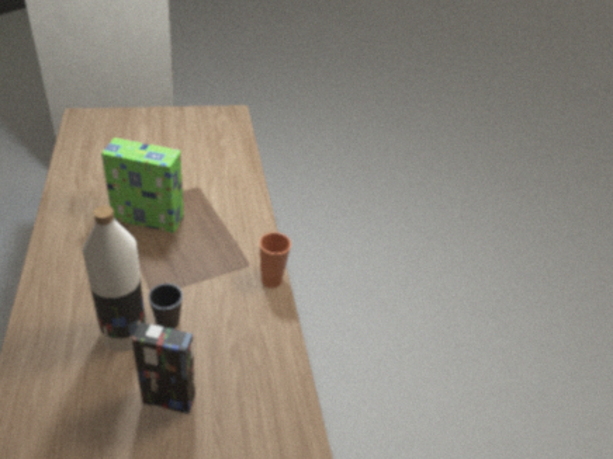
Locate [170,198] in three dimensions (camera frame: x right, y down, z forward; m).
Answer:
(-0.305, -0.069, 1.207)

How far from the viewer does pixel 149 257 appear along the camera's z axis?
120.8cm

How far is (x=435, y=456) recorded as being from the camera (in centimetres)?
167.6

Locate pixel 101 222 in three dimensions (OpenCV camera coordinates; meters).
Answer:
(-0.323, -0.011, 0.840)

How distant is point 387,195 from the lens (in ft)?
8.656

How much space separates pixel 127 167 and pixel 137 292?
13.70 inches

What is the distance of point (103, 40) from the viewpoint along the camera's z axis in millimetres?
2018

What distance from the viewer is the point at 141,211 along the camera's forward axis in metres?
1.249

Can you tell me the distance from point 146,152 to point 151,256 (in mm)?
233

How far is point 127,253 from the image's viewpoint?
0.880 meters

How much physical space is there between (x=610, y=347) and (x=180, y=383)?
5.863ft

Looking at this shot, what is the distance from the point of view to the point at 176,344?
0.825m

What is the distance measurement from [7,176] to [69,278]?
1.615m

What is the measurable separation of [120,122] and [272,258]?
0.805 m

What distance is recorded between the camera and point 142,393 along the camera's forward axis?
920 millimetres

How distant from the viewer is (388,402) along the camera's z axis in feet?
5.893

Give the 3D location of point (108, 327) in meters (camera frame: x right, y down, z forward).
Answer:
(-0.359, 0.179, 0.969)
